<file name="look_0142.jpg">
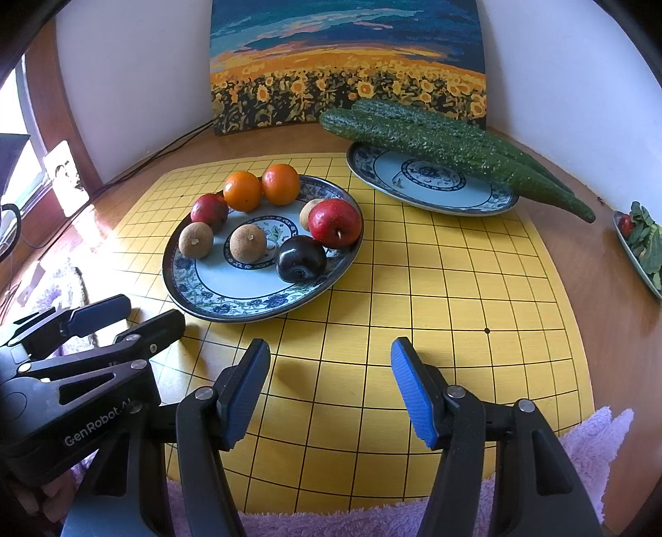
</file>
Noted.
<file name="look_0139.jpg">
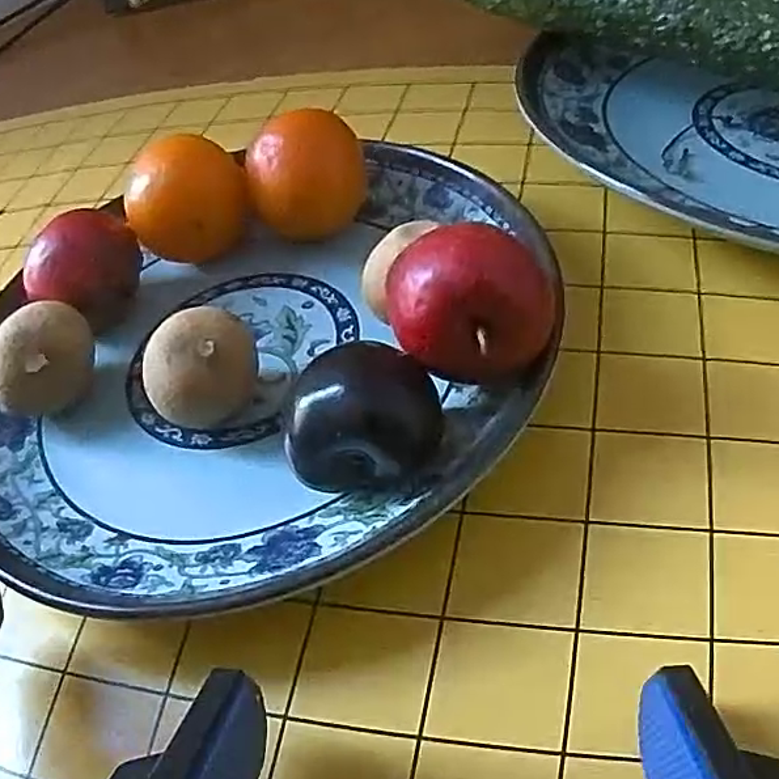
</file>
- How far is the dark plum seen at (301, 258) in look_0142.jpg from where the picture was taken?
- 136 millimeters
